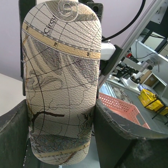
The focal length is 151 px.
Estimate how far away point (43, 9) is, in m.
0.103
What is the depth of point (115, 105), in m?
1.033
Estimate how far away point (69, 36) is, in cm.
10.5
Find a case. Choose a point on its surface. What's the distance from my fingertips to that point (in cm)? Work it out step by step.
Where the fingertips would meet: pixel (61, 102), depth: about 14.9 cm
Case: pixel (61, 70), depth: about 11.2 cm
Forward = object depth - fingertip depth = 11.2 - 14.9 = -3.7 cm
Right of the fingertips: about 0.0 cm
Down from the fingertips: about -2.8 cm
Distance = sqrt(forward^2 + right^2 + down^2) = sqrt((-3.7)^2 + 0.0^2 + (-2.8)^2) = 4.6 cm
